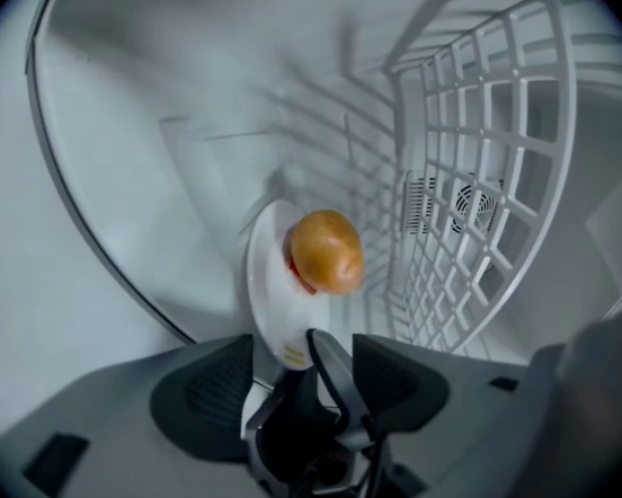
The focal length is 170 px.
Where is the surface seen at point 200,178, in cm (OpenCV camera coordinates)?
(-5.4, -3.5, 7.1)

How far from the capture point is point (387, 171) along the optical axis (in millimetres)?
197

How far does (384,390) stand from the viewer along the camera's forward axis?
60mm

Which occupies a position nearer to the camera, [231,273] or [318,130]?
[231,273]

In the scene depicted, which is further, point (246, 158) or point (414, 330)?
point (414, 330)

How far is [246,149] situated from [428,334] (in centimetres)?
27.1

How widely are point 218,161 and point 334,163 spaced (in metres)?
0.15

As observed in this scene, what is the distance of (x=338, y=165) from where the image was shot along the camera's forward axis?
201mm

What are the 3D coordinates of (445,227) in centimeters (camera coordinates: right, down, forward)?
(13.0, -2.2, 13.9)

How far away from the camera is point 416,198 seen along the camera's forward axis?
8.30 inches

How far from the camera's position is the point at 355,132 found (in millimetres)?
175

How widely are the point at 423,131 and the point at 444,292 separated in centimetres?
18.3

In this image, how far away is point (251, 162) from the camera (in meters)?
0.12

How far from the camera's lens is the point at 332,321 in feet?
0.96

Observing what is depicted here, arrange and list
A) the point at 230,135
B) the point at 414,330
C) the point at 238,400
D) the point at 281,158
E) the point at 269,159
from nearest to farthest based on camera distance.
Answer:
the point at 238,400 → the point at 230,135 → the point at 269,159 → the point at 281,158 → the point at 414,330

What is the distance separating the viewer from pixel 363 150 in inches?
7.32

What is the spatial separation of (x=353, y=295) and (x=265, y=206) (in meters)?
0.27
